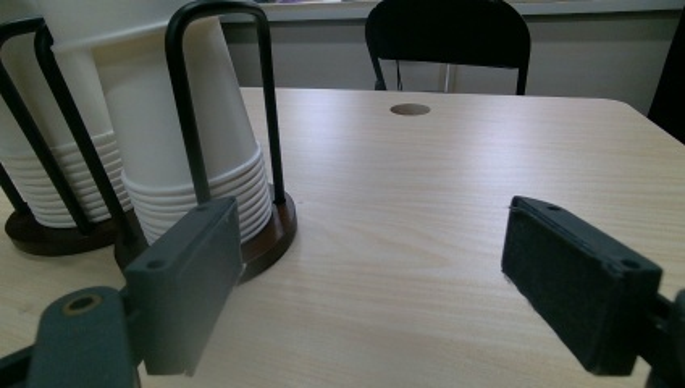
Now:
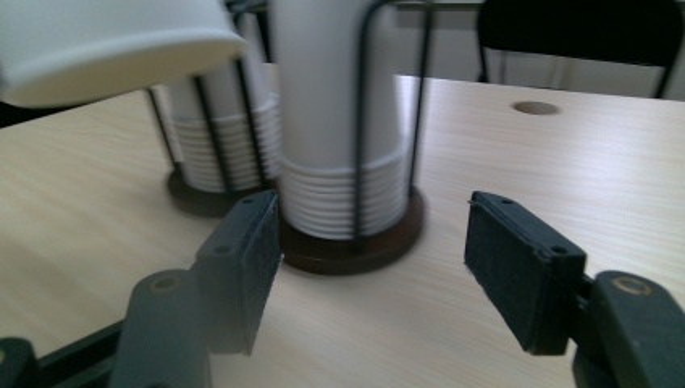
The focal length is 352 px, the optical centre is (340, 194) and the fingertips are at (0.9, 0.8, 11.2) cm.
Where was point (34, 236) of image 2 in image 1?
out of view
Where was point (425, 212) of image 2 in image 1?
[297, 217]
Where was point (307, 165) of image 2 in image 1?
[152, 185]
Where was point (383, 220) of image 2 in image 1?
[249, 231]
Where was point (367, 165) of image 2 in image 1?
[217, 178]
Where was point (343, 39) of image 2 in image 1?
[161, 54]
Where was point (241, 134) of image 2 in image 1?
[83, 162]
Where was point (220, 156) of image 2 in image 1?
[67, 186]
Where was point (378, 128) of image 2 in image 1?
[220, 139]
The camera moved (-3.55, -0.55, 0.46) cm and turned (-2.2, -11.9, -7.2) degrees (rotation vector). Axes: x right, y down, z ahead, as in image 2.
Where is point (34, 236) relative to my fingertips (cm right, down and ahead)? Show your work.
In image 1: out of view, so can't triangulate
Depth ≈ 23.1 cm
Right of the camera ≈ -20.3 cm
Down from the camera ≈ 2.8 cm
From the fingertips = (right, down, depth) - fingertips = (-20.3, 2.8, 23.1) - (0.9, 0.8, 11.2) = (-21.2, 2.0, 11.9) cm
Between the fingers? no
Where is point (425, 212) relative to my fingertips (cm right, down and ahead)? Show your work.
In image 1: (297, 217)
Lens distortion: small
With the camera's turn undone = (297, 217) rotated by (2.2, 11.9, 7.2) degrees = (369, 202)
Shift in x = 369 - 425 = -56 px
Pixels from centre = 369 - 340 = 29 px
Depth = (focal length × move right - pixels from centre × move ahead) / shift = (352 × (-3.55) - 29 × 0.46) / (-56) = (-1249.6 - 13.34) / (-56) = -1262.94 / (-56) = 22.6 cm
Right of the camera = (x - centre x) × depth / focal length = (425 - 340) × 22.6 / 352 = 5.5 cm
Down from the camera = (y - centre y) × depth / focal length = (212 - 194) × 22.6 / 352 = 1.2 cm
From the fingertips = (right, down, depth) - fingertips = (5.5, 1.2, 22.6) - (0.9, 0.8, 11.2) = (4.6, 0.4, 11.4) cm
Between the fingers? no
